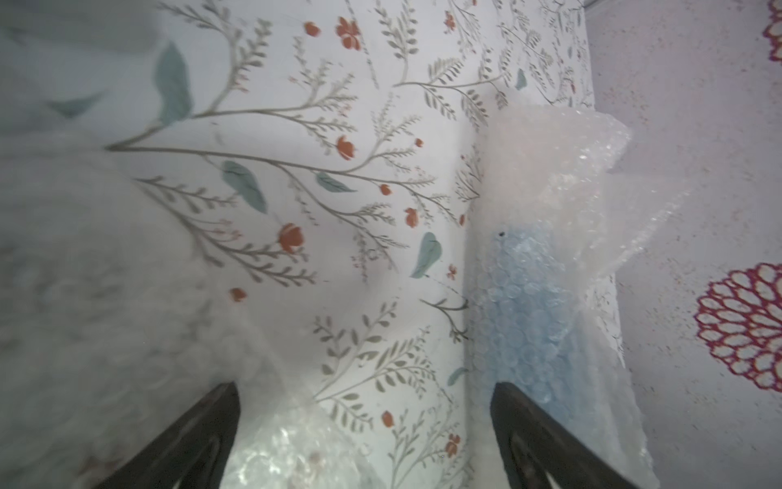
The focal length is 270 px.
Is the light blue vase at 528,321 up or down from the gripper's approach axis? Move down.
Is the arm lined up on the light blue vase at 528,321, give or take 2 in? No.
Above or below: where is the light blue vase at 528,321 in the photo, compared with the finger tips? The light blue vase at 528,321 appears above the finger tips in the photo.
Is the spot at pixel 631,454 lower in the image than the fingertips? Yes.
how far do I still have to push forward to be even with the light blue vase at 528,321 Estimated 6.2 cm.
